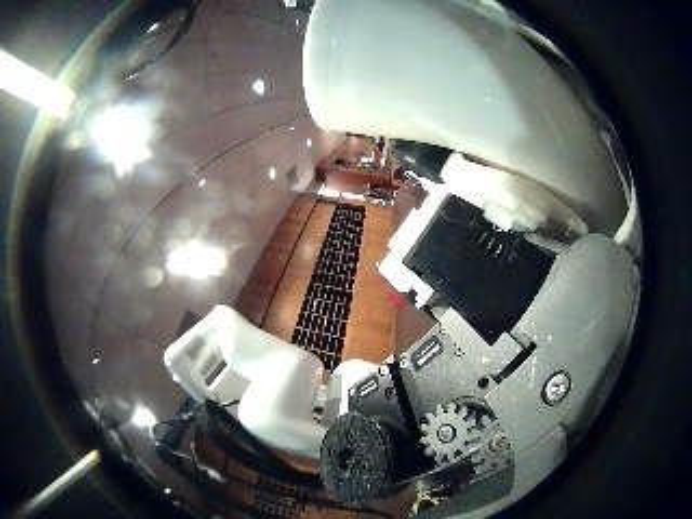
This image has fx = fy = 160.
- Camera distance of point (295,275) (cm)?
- 313.5 cm
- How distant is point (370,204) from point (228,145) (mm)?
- 3748 mm
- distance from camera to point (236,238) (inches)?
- 100.2 in
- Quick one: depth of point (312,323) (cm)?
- 272.2 cm
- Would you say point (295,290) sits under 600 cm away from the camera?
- yes
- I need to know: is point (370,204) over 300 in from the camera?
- no
